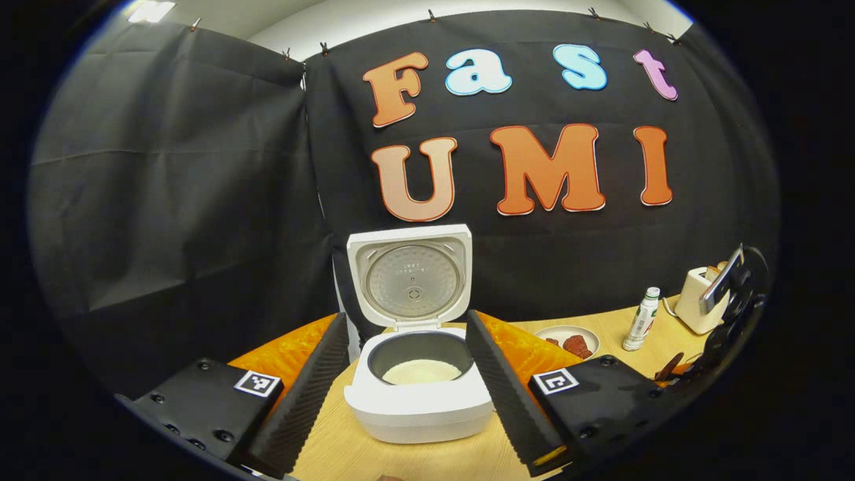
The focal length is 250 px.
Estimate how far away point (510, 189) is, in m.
0.721
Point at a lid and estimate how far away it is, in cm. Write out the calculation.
Position in the image: (412, 263)
Edge pixels: (354, 283), (471, 273)
Size in pixels = sqrt((471 - 354)^2 + (283 - 273)^2) = 117 px
Real size: about 23.4 cm
Distance = focal length * real size / size in pixels = 250 * 23.4 / 117 = 50.0 cm
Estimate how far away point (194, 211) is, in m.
0.518
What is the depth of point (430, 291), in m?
0.491
